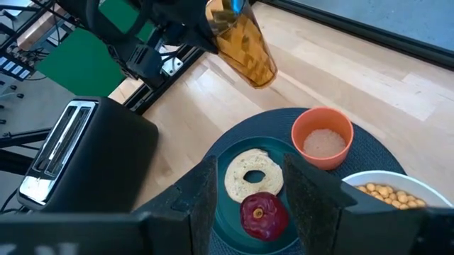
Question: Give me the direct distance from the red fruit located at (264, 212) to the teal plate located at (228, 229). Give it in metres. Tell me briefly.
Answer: 0.108 m

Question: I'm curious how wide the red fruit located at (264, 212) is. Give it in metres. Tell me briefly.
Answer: About 0.068 m, judging by the image.

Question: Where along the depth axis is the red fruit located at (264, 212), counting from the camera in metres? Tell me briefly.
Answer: 0.320 m.

